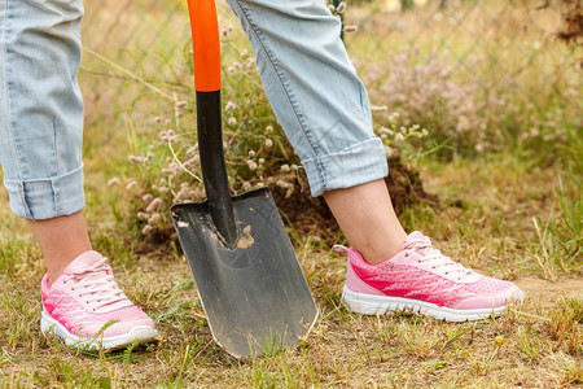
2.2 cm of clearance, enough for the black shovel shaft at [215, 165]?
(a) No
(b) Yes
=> a
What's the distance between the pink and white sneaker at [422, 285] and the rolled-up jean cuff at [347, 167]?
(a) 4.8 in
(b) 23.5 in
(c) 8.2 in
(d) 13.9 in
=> c
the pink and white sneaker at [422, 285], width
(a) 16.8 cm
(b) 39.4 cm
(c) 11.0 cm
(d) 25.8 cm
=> c
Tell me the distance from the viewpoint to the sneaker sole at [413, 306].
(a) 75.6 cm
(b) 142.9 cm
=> b
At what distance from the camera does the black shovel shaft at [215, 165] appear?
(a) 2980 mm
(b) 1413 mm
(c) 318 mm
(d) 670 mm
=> b
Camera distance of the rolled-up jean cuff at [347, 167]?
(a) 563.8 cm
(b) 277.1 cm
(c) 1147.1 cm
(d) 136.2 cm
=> d
